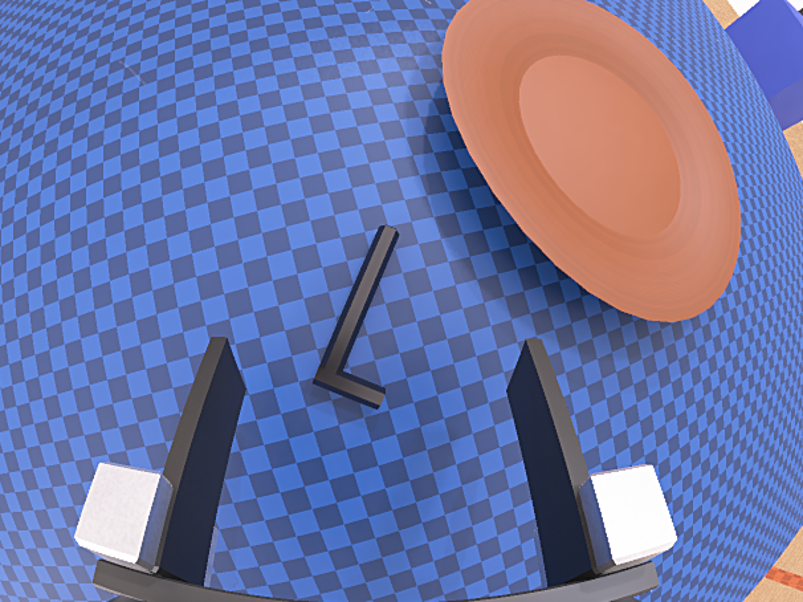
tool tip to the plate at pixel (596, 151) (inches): 5.1
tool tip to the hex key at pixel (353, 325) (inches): 0.8
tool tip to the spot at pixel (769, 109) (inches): 16.8
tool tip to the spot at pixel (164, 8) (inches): 7.5
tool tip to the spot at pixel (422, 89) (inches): 4.3
